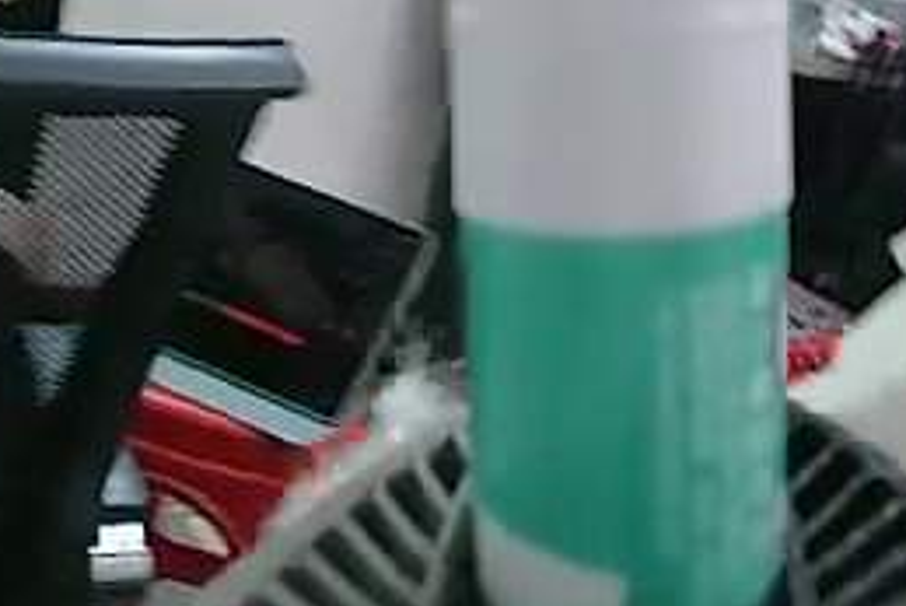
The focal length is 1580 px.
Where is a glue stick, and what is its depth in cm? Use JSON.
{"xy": [624, 422], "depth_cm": 10.0}
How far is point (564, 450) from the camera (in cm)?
10.1
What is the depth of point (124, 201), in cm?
67.6
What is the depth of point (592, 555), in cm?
10.2
